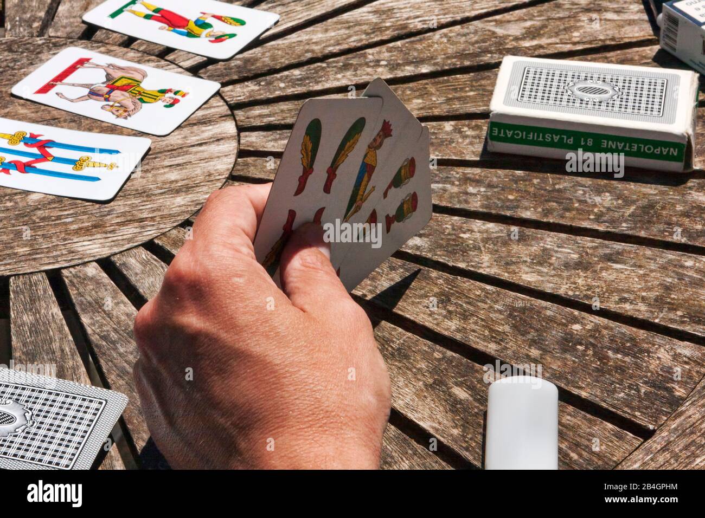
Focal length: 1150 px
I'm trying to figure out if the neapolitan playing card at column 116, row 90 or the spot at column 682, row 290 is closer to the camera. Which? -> The spot at column 682, row 290.
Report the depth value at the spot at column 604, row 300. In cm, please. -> About 38.5 centimetres.
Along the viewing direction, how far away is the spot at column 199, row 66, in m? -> About 0.527 metres.
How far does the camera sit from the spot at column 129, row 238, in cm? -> About 42.8 centimetres.
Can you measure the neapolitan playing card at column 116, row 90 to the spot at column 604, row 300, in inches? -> About 9.4 inches.
